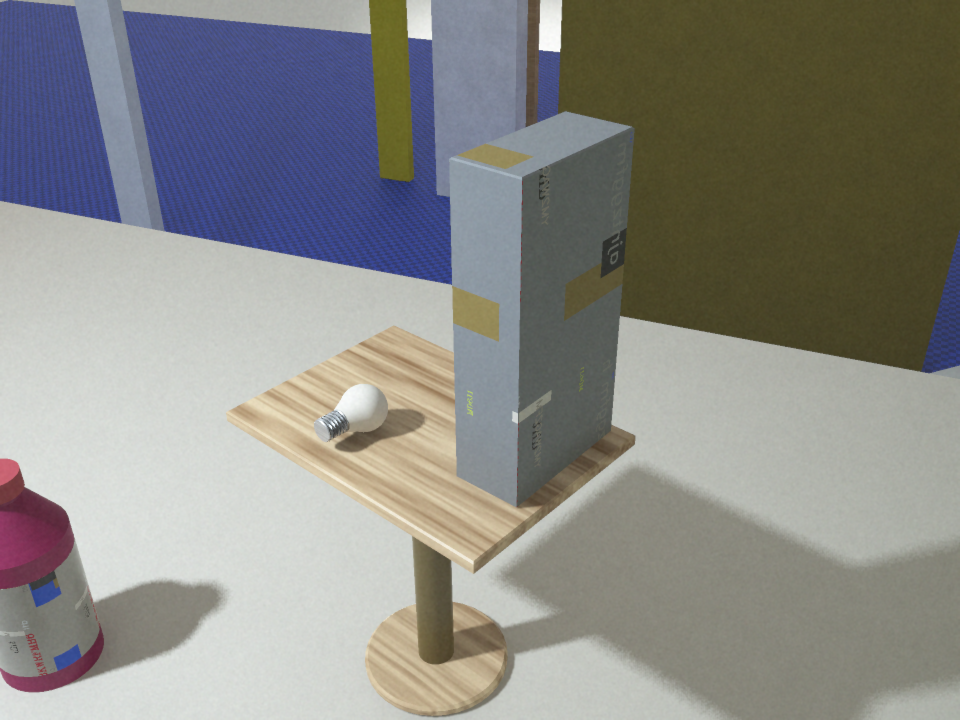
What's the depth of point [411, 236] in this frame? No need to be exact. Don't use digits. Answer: one hundred sixteen inches
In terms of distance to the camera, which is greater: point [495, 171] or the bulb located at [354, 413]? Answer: the bulb located at [354, 413]
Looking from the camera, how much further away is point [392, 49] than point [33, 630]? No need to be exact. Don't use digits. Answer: ninety-nine inches
